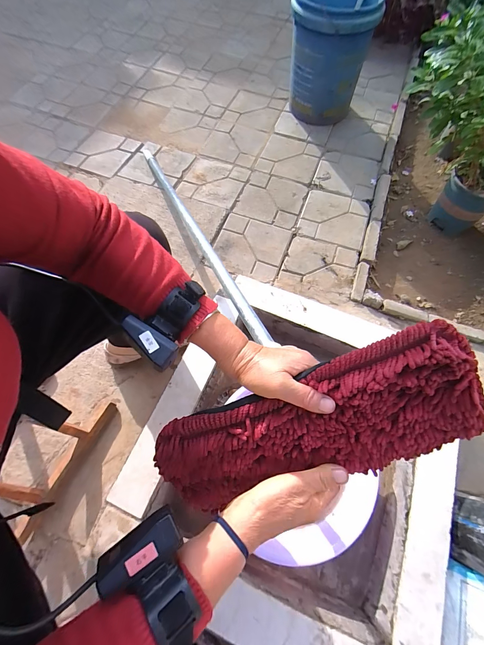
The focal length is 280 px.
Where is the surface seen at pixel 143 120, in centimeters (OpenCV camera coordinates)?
(-43.3, -90.7, 124.6)

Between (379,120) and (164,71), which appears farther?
(164,71)

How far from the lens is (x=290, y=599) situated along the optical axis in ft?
1.730

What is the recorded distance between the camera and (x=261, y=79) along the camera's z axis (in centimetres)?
128.0

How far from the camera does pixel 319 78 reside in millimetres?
948

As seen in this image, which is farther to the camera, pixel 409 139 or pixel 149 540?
pixel 409 139

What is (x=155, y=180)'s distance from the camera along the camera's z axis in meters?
1.041

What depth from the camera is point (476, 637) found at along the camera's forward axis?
51.7cm

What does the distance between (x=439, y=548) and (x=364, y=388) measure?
0.479m

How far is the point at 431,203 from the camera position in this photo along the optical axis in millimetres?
1019

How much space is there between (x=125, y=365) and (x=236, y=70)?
1.475m

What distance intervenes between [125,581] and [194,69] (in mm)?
1813

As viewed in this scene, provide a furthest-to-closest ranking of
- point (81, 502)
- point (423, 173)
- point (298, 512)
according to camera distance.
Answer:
1. point (423, 173)
2. point (81, 502)
3. point (298, 512)

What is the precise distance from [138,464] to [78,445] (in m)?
0.197

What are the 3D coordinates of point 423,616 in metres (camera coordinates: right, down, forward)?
(0.311, 0.499, 0.499)

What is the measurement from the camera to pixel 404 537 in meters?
0.545

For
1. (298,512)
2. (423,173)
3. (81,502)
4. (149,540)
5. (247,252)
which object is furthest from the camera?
(423,173)

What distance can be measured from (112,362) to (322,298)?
62.0cm

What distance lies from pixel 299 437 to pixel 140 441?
41.9 cm

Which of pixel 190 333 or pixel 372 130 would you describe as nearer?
pixel 190 333

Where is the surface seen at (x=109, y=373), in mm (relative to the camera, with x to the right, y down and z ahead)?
(-354, 134, 799)

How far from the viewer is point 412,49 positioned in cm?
117.1

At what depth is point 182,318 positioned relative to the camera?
1.070 ft
